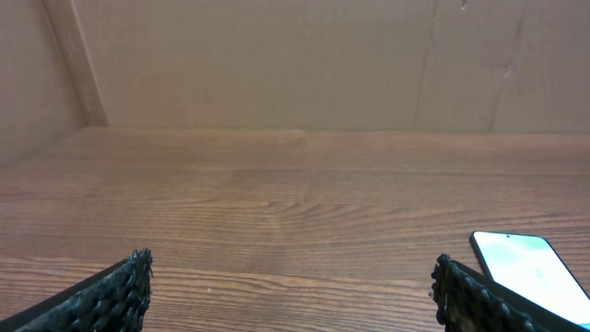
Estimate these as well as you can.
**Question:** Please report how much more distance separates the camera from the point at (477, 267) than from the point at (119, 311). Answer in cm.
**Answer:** Approximately 22.1 cm

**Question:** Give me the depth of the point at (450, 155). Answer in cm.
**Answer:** Approximately 50.8 cm

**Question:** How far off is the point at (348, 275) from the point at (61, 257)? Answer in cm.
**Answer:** Approximately 31.9 cm

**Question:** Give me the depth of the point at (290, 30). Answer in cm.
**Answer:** Approximately 53.9 cm

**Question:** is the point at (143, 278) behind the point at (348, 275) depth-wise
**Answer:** Nope

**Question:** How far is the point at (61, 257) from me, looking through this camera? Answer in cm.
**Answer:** Approximately 33.4 cm

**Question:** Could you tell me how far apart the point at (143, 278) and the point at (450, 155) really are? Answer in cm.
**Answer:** Approximately 52.1 cm

